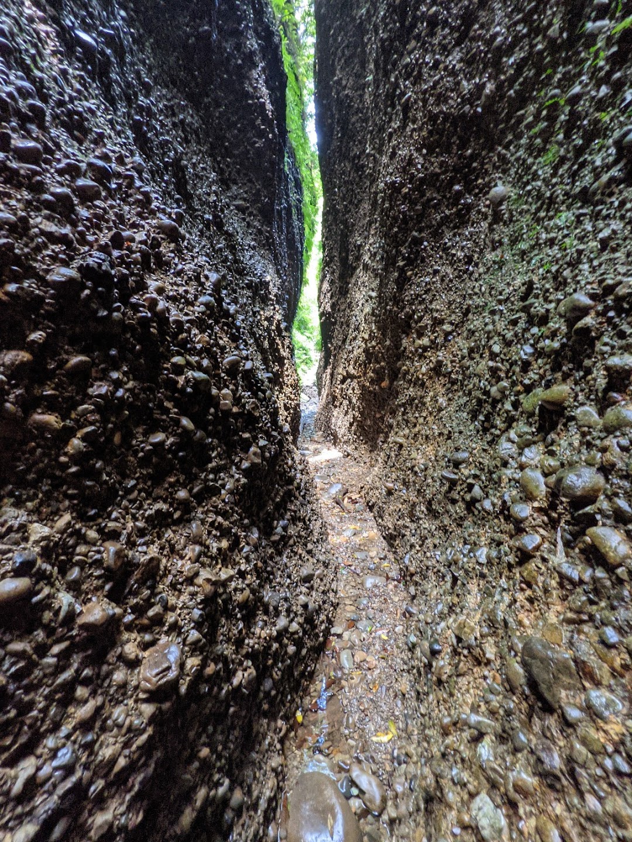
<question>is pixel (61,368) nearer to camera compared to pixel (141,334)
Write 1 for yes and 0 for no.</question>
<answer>1</answer>
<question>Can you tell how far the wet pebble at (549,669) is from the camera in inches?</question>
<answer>The wet pebble at (549,669) sits about 23.0 inches away.</answer>
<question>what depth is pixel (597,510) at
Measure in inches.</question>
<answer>Looks like 23.8 inches.</answer>
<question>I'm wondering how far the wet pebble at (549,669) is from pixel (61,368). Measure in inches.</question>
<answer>Just about 33.1 inches.</answer>
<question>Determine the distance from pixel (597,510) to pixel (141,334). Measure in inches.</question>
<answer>My estimate is 30.8 inches.</answer>
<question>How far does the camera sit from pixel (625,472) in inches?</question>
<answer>It's roughly 23.1 inches from the lens.</answer>
